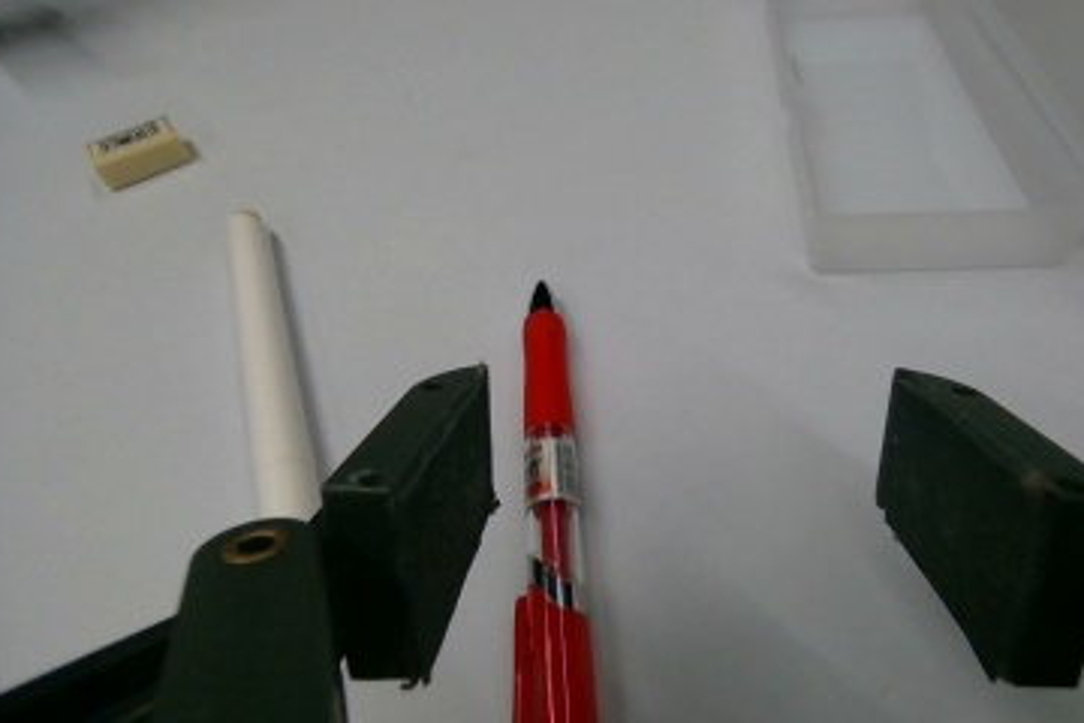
In the horizontal range covered by the red pen at pixel (549, 453) and the small beige eraser at pixel (140, 155), is the red pen at pixel (549, 453) at the left or right end?
=> right
If the robot kept only the right half of the image, would the white stick at pixel (269, 363) still be visible?
=> no
After a quarter turn to the right, which edge would the white stick at pixel (269, 363) be closer to, the top or bottom?
=> top
Cutting a taut straight cable from the camera to each object, which object, the red pen at pixel (549, 453) or the small beige eraser at pixel (140, 155), gets the longer cable?
=> the small beige eraser
If the two were slid sideways, each keeping its distance from the camera, until they overlapped in the picture, which of the red pen at pixel (549, 453) or the small beige eraser at pixel (140, 155) would be partly hidden?
=> the small beige eraser
For an observer opposite the camera and looking at it, does the red pen at pixel (549, 453) appear to the left of the small beige eraser at pixel (140, 155)?
=> yes
